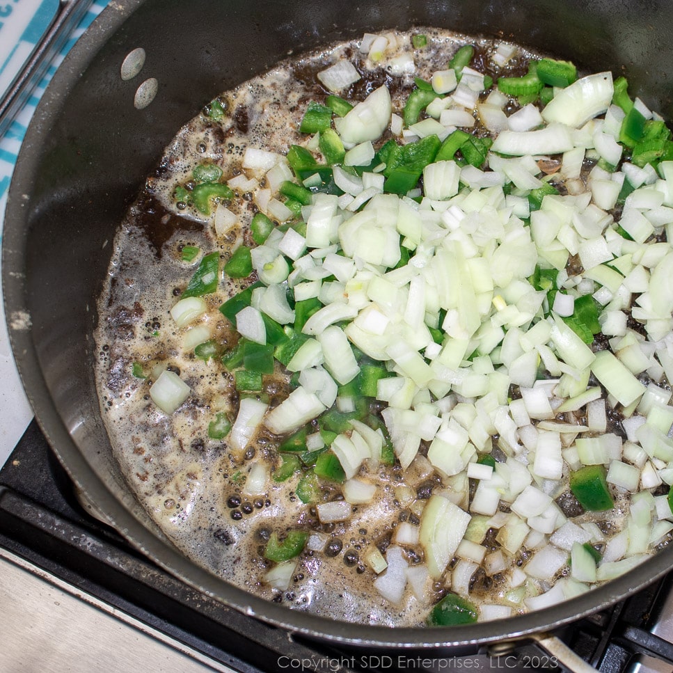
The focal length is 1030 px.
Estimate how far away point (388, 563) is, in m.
0.404
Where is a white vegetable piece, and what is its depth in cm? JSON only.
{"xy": [441, 533], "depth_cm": 40.2}
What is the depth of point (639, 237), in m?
0.434
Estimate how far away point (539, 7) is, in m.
0.453
